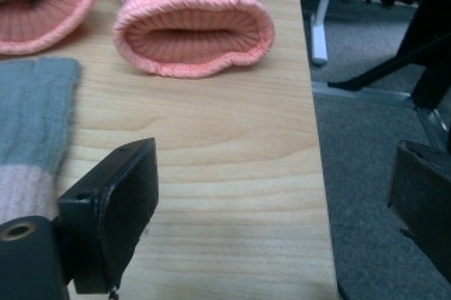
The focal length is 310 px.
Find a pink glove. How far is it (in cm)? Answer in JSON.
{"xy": [194, 27], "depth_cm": 18.6}
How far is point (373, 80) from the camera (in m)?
1.187
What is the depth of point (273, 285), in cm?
11.6
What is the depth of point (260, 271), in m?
0.119
